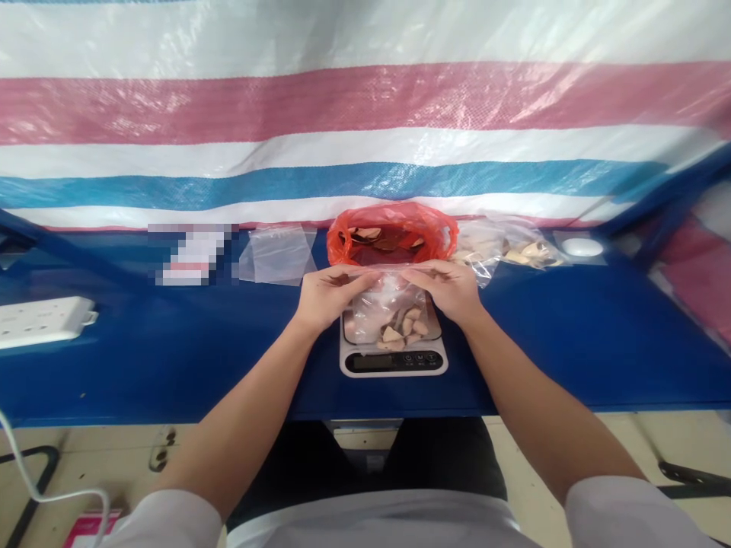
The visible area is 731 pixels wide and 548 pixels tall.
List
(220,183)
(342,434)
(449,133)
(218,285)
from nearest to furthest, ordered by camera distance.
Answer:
(449,133) → (220,183) → (218,285) → (342,434)

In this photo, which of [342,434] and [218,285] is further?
[342,434]

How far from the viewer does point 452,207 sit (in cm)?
44.8

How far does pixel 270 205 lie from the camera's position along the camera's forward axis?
0.434 meters

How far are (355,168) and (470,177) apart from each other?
0.183 m

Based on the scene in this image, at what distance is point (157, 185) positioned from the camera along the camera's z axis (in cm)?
36.1

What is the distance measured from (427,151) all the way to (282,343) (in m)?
0.379

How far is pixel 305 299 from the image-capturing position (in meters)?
0.282

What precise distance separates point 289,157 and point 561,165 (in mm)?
420

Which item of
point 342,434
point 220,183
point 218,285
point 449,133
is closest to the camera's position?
point 449,133

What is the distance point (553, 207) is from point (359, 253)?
390 millimetres

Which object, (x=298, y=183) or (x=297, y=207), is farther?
(x=297, y=207)

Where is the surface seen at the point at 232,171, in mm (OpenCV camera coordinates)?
(-186, -191, 334)

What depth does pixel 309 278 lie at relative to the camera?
28.4 cm

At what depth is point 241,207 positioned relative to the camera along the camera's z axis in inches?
16.99

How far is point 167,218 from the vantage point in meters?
0.439

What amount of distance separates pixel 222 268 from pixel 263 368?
0.285 metres

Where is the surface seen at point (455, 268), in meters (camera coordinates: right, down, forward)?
(0.106, -0.009, 0.289)

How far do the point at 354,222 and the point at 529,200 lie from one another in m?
0.330

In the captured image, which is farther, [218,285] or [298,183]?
[218,285]

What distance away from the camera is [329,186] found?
402 mm

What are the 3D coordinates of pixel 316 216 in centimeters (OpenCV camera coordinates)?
(-9.3, -14.5, 45.5)

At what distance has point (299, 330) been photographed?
0.873 ft
